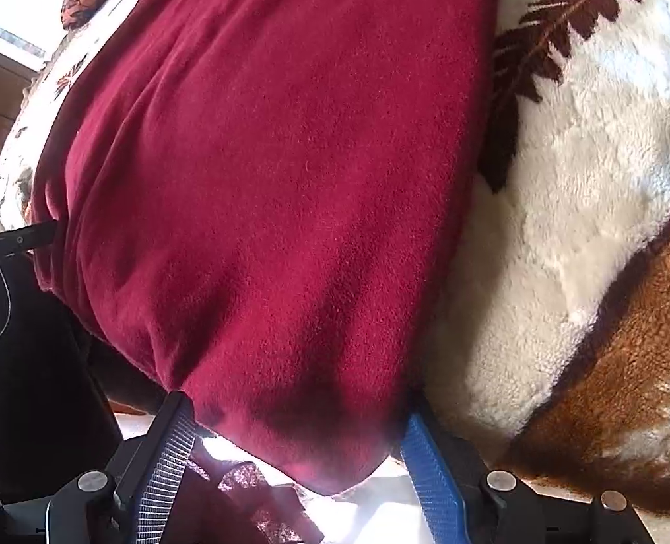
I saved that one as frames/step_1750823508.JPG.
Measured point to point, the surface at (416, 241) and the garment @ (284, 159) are 0.062 metres apart.
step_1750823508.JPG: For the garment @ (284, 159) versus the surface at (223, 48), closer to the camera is the garment @ (284, 159).
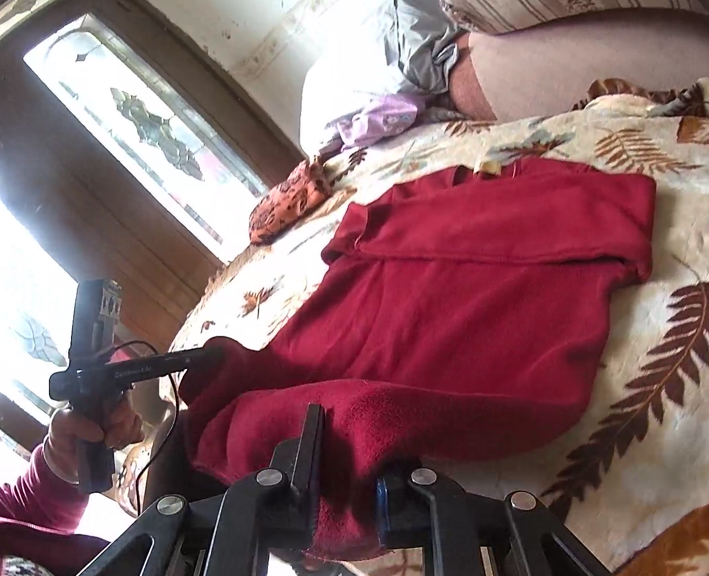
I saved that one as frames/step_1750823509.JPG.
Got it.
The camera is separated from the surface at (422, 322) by 0.290 metres.
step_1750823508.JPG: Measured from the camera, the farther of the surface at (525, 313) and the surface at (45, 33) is the surface at (45, 33).
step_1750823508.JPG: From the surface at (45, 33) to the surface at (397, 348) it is 1.283 metres.
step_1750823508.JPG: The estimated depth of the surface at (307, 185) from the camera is 0.133 metres.
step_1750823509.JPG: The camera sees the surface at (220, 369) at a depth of 0.284 metres.
